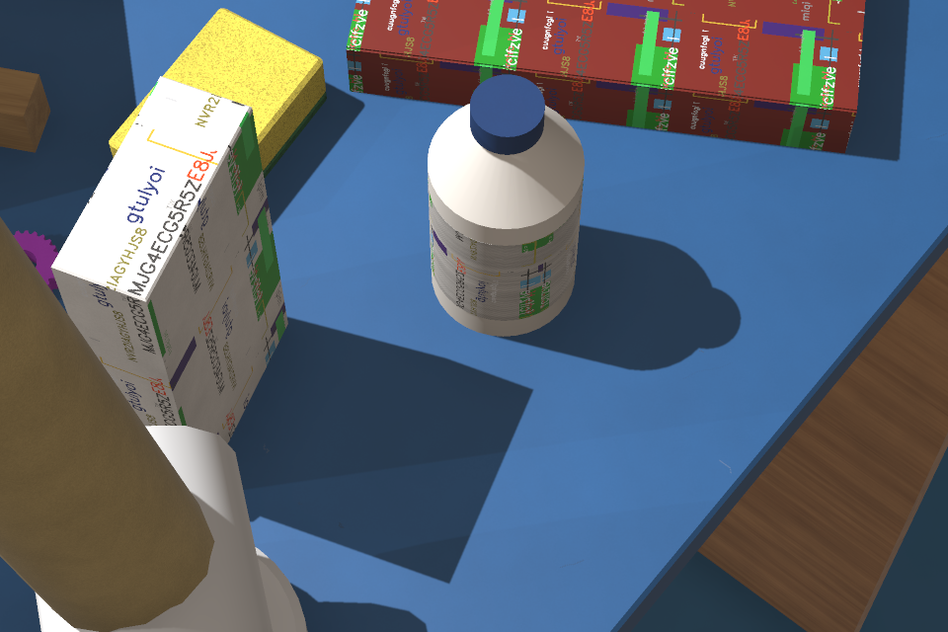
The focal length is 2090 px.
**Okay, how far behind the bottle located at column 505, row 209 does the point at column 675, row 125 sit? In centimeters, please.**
13.4 centimetres

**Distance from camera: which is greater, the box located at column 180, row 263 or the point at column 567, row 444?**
The point at column 567, row 444

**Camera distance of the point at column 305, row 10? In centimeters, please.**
102.2 centimetres

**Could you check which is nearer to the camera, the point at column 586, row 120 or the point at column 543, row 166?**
The point at column 543, row 166

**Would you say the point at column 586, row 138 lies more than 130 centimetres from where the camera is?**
Nope

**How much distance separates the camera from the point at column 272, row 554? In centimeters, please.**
88.7 centimetres

